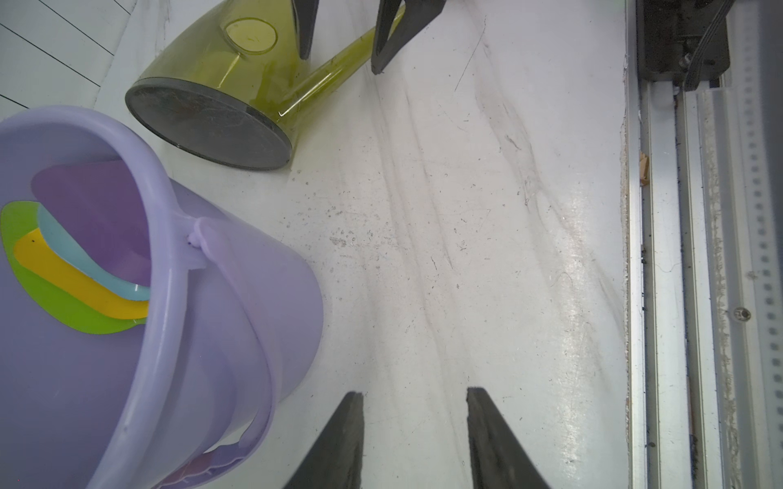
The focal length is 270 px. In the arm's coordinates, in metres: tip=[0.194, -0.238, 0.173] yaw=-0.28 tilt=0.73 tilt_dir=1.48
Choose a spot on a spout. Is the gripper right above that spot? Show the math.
Spout: at (341, 67)
Where the gripper would land: (436, 351)
Error right in the image ≈ -0.076 m
Error up in the image ≈ 0.242 m
Image right, in the arm's axes = (cos(yaw), sin(yaw)) = (cos(-0.28), sin(-0.28)) = (0.961, -0.276)
Image up, in the arm's axes = (-sin(yaw), cos(yaw)) = (0.276, 0.961)
Move = error right * image right + error up * image up = -0.076 * (0.961, -0.276) + 0.242 * (0.276, 0.961) = (-0.006, 0.254) m
Target = tip + move = (0.194, -0.238) + (-0.006, 0.254) = (0.188, 0.016) m
Length of the move = sqrt((-0.006)^2 + 0.254^2) = 0.254 m
Lined up (within 0.02 m)? 0.254 >= 0.02, so no
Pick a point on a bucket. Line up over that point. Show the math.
Bucket: at (216, 353)
Where the gripper would land: (436, 351)
Error right in the image ≈ -0.094 m
Error up in the image ≈ 0.012 m
Image right, in the arm's axes = (cos(yaw), sin(yaw)) = (cos(-0.28), sin(-0.28)) = (0.961, -0.276)
Image up, in the arm's axes = (-sin(yaw), cos(yaw)) = (0.276, 0.961)
Move = error right * image right + error up * image up = -0.094 * (0.961, -0.276) + 0.012 * (0.276, 0.961) = (-0.087, 0.037) m
Target = tip + move = (0.194, -0.238) + (-0.087, 0.037) = (0.107, -0.201) m
Length of the move = sqrt((-0.087)^2 + 0.037^2) = 0.095 m
Lined up before moving (within 0.02 m)? 0.095 >= 0.02, so no
